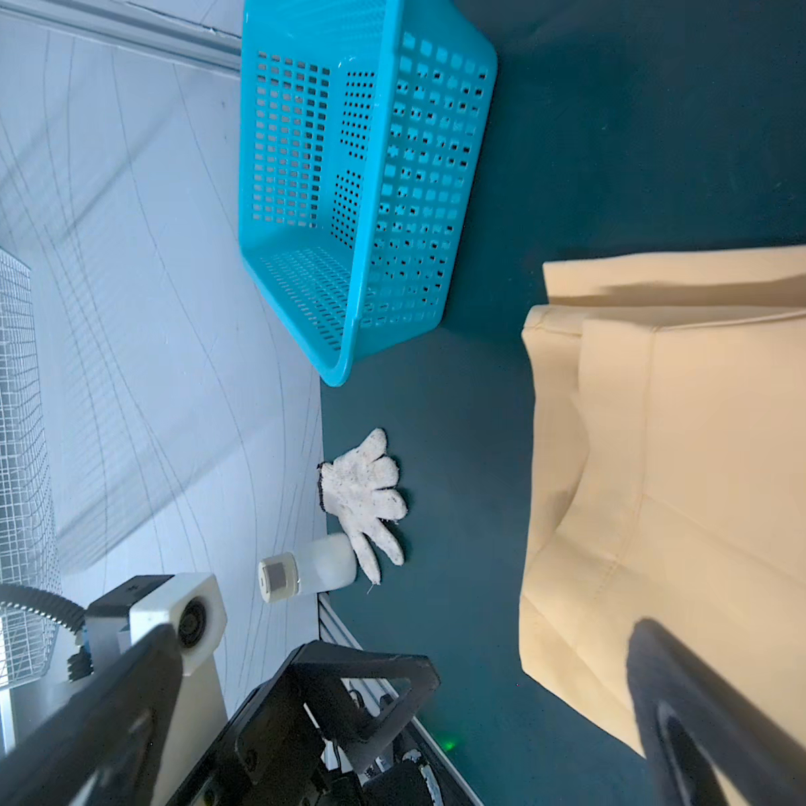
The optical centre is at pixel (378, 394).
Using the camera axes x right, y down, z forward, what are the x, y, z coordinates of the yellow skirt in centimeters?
[15.5, 3.8, 18.4]
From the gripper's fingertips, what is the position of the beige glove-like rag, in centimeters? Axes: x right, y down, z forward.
[-3.8, 5.5, 42.1]
